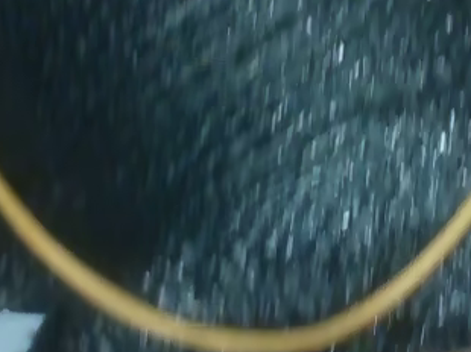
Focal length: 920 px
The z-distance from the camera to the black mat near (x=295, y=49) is 0.382 m.
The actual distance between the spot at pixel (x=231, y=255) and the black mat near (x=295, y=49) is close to 0.089 m.
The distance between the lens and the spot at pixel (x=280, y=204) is 0.373 m.
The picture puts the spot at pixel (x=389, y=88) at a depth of 0.374 m.
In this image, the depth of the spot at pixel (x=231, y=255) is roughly 0.373 m.
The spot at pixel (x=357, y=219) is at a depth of 0.368 m.
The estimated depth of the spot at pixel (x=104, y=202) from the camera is 0.384 m.
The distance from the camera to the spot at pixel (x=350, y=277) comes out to 0.365 m.
